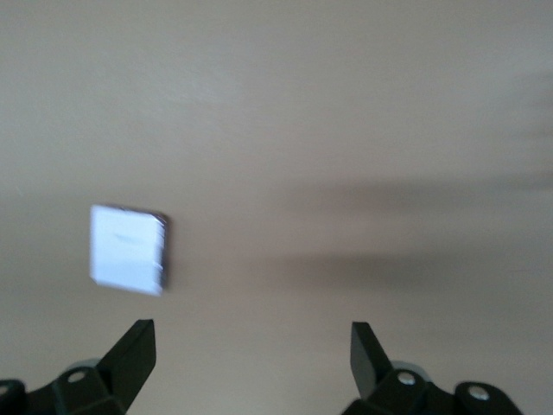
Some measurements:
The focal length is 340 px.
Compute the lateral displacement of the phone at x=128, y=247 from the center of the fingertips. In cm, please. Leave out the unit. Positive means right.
-14.5
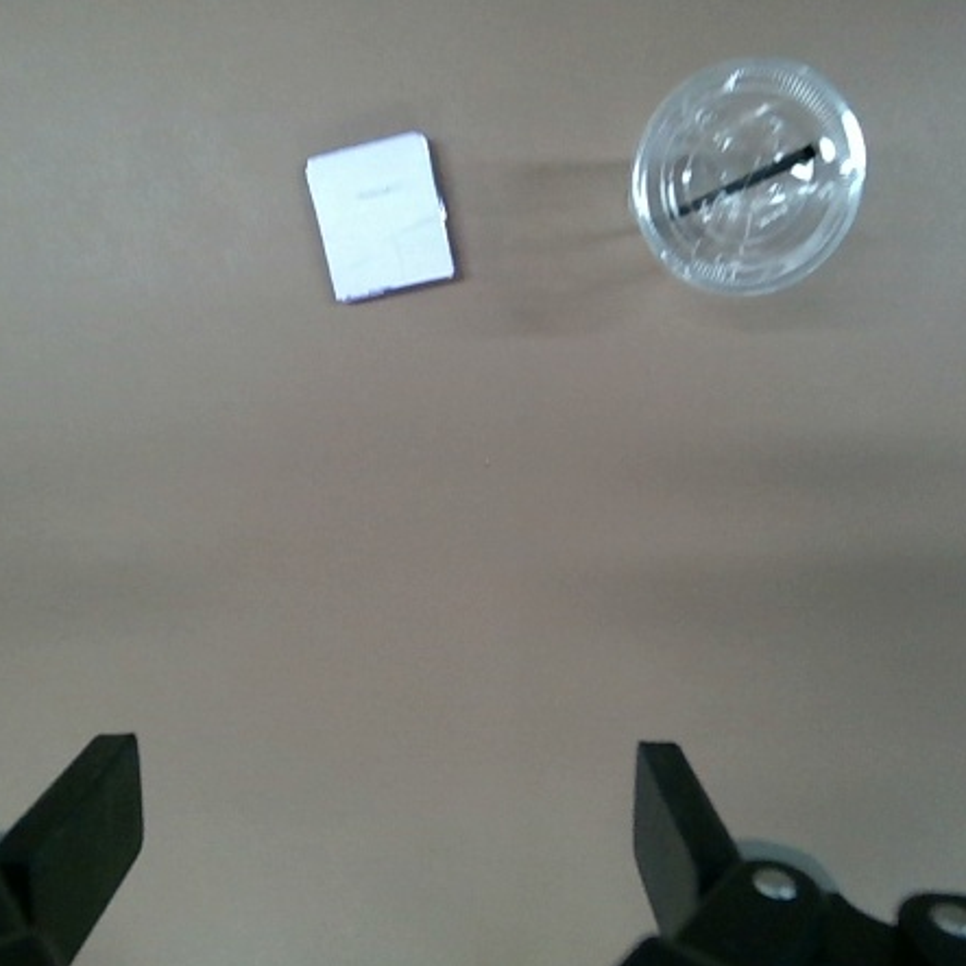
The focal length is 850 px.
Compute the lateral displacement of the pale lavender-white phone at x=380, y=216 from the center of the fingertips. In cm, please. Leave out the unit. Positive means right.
-2.9
